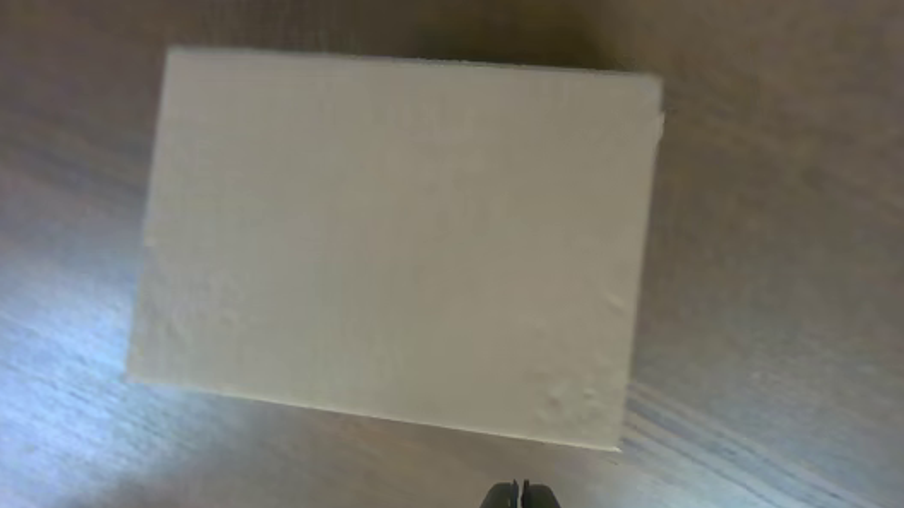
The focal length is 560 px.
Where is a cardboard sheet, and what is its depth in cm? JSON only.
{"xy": [399, 206], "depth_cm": 20.8}
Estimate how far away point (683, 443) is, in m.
0.319
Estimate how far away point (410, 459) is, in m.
0.343
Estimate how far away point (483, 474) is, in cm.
33.8
